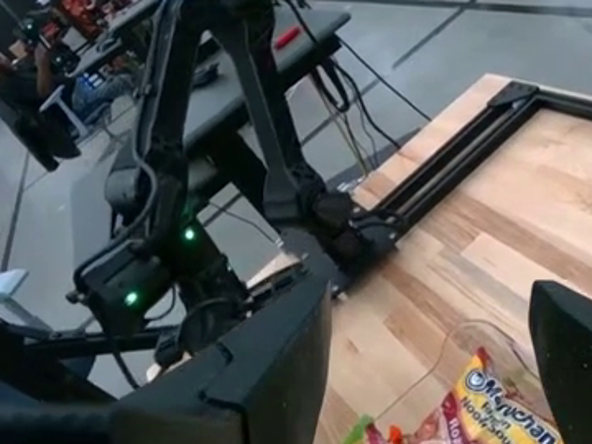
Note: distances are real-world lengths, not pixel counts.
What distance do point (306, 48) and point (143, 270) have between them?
2.507 feet

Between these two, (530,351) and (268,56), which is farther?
(268,56)

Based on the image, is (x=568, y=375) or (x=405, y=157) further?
(x=405, y=157)

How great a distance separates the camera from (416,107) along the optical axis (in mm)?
2714

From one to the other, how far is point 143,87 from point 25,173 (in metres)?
5.300

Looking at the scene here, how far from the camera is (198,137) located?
116.1cm

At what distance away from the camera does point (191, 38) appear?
576 millimetres

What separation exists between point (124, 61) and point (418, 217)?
338.2cm

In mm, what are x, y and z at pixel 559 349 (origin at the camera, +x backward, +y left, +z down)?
(-85, -45, 22)

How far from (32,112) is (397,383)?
3.859 m

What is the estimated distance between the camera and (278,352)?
0.241ft

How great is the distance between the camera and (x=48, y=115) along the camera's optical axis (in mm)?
3918

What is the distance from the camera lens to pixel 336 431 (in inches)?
23.53

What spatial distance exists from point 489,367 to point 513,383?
0.081 feet

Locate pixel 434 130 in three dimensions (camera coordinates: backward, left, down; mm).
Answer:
(-887, -238, -156)

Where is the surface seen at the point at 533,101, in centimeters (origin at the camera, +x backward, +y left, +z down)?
(-76.7, -36.2, -18.5)

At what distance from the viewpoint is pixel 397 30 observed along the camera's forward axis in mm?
3607

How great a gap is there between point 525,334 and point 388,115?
240.4 centimetres

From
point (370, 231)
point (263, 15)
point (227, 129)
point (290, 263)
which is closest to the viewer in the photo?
point (263, 15)

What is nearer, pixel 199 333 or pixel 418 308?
pixel 199 333

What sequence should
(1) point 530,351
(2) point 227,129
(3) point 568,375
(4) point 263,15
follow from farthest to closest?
(2) point 227,129
(4) point 263,15
(1) point 530,351
(3) point 568,375

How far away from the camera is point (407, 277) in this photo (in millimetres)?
696

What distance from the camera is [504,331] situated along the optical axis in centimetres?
55.1
